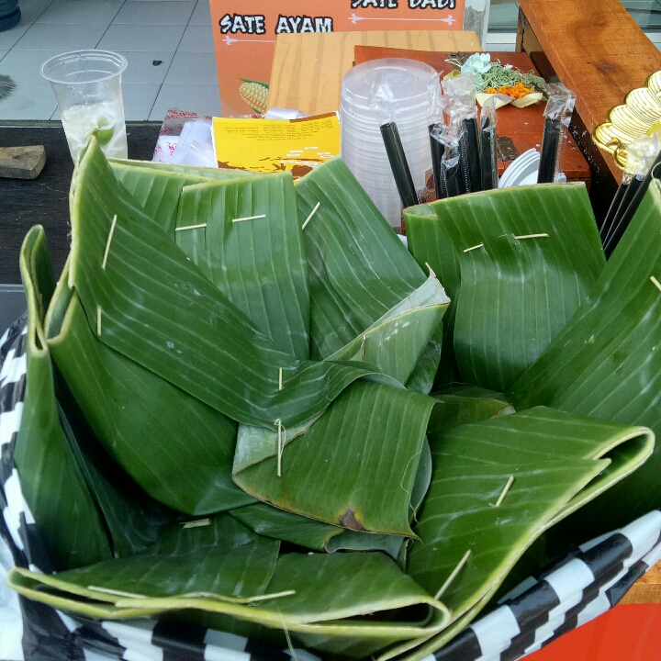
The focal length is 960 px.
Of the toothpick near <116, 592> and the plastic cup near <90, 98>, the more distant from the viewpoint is the plastic cup.
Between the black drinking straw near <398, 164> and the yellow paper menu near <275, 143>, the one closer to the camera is the black drinking straw.
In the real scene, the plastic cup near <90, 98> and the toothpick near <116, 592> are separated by 72 cm, point to point.
